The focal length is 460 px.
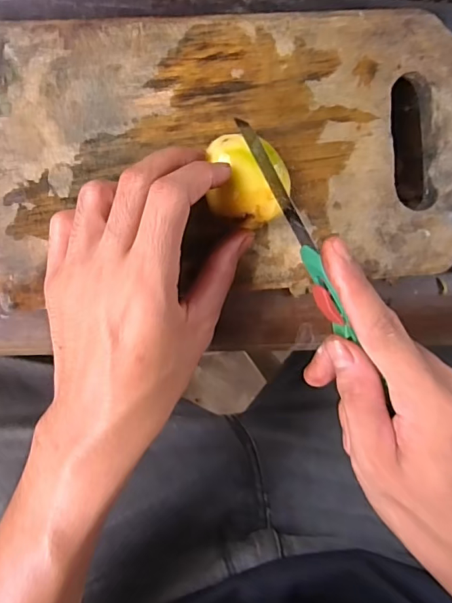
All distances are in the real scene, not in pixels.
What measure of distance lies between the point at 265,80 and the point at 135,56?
0.240ft

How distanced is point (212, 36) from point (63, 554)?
0.27 m

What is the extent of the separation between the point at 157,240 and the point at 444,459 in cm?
15.1

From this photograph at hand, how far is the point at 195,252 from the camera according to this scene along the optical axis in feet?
0.83

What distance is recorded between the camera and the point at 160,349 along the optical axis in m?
0.20

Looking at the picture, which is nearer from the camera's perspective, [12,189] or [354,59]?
[12,189]

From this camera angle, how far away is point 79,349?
8.26 inches

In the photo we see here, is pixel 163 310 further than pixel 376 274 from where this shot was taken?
No

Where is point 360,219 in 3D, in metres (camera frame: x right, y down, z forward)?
(0.076, -0.048, 0.268)

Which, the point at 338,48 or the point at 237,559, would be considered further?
the point at 237,559

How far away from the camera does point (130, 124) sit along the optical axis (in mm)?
235

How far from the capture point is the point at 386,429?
0.770ft

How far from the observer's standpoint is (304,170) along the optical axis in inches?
10.21

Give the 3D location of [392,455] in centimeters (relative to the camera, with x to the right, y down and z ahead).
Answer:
(7.3, 6.7, 22.9)

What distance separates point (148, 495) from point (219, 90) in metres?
0.29

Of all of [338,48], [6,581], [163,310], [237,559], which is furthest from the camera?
[237,559]

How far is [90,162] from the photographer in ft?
0.77

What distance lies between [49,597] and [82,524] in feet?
0.13

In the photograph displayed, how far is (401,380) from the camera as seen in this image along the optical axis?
0.712 ft

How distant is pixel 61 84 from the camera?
22.4 cm

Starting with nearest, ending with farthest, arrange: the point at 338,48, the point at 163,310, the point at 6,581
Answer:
the point at 163,310 < the point at 6,581 < the point at 338,48

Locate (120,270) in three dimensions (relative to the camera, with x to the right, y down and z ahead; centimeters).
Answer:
(-4.6, -1.4, 19.5)

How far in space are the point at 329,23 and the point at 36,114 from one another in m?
0.17
